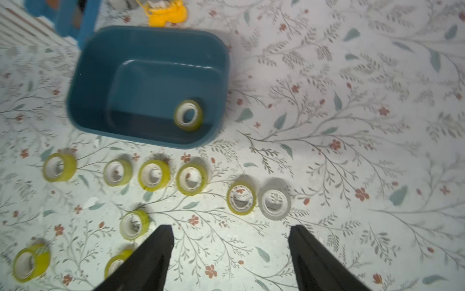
the yellow roll located at (58, 169) lateral offset from jaws = 325 millimetres left.
gripper advance to level with the yellow roll located at (58, 169) = 188 millimetres.
